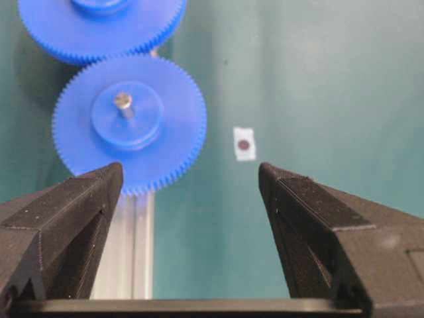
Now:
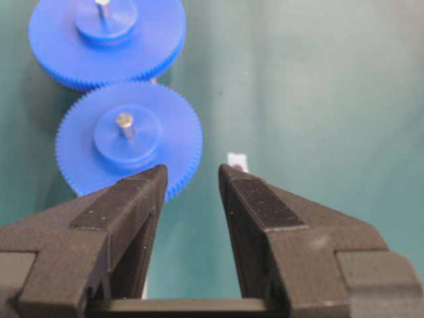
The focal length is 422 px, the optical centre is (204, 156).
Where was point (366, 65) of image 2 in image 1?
[381, 28]
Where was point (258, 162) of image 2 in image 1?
[267, 137]
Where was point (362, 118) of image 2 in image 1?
[377, 87]
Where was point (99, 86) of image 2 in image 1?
[96, 61]
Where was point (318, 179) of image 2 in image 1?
[329, 154]
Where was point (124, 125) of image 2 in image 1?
[123, 106]
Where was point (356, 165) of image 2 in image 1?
[369, 138]
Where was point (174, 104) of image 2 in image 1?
[176, 79]
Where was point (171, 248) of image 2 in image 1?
[176, 229]
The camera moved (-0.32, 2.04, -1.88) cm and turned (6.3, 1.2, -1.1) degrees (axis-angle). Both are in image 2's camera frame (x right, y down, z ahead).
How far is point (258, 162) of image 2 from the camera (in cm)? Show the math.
In image 1: (267, 137)
Lens distortion: small
Without the rotation = (267, 137) rotated by (-6.3, -1.2, 1.1) degrees = (258, 185)
Disparity in y = 185 - 162 = 23 px
Pixels from centre = 185 - 156 = 29 px
Depth = (focal length * move down - pixels from centre * move ahead) / disparity = (422 * 2.04 - 29 * (-1.88)) / 23 = (860.88 - (-54.52)) / 23 = 915.4 / 23 = 39.8 cm
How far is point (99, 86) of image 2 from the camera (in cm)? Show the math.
In image 1: (96, 61)
Lens distortion: small
Without the rotation = (96, 61) rotated by (-6.3, -1.2, 1.1) degrees = (90, 106)
Disparity in y = 106 - 86 = 20 px
Pixels from centre = 106 - 156 = -50 px
Depth = (focal length * move down - pixels from centre * move ahead) / disparity = (422 * 2.04 - (-50) * (-1.88)) / 20 = (860.88 - 94) / 20 = 766.88 / 20 = 38.3 cm
